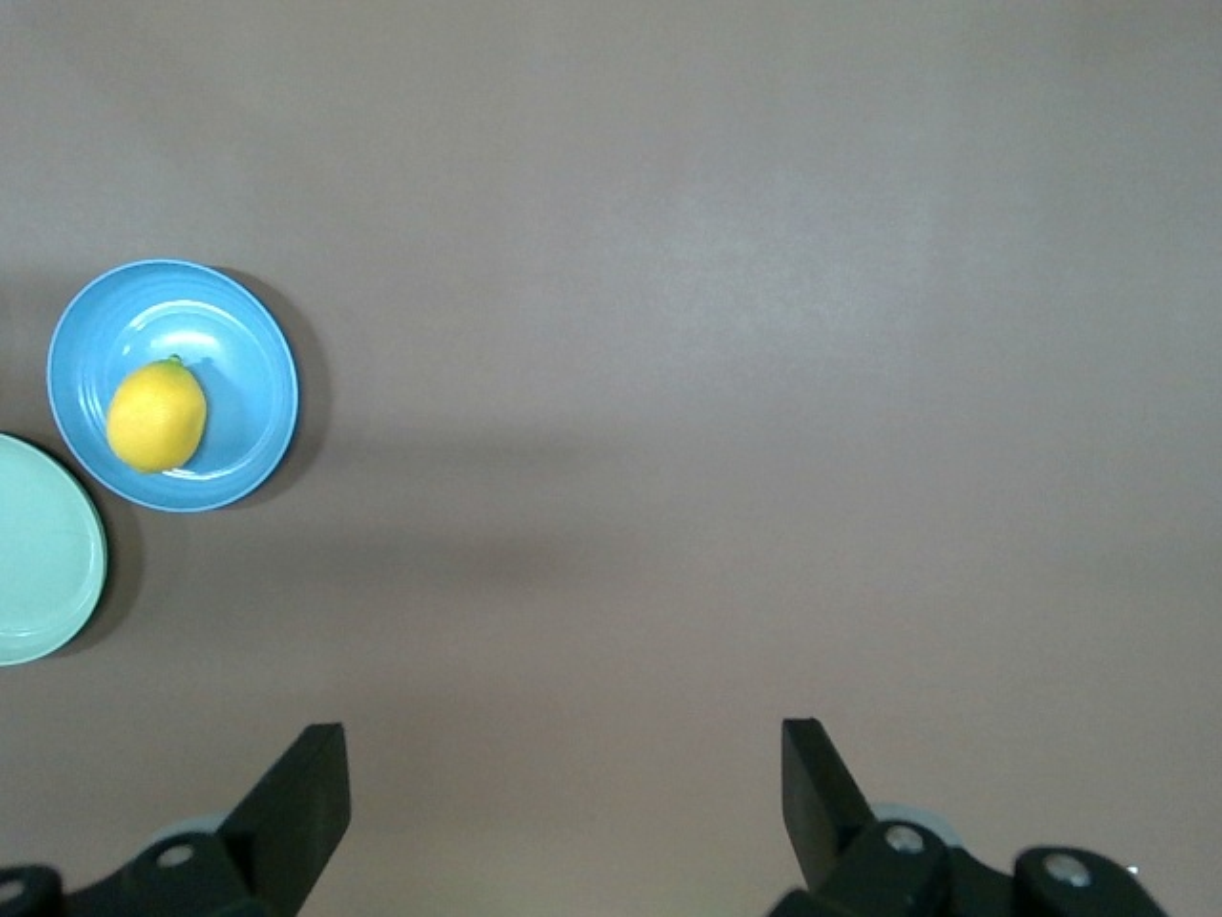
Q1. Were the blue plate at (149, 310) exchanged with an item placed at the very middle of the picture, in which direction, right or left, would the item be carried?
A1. left

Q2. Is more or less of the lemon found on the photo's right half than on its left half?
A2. less

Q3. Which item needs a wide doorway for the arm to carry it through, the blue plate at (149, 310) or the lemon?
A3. the blue plate

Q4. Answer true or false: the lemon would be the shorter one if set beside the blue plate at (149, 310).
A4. true

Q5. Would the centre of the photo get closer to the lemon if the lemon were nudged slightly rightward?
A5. yes

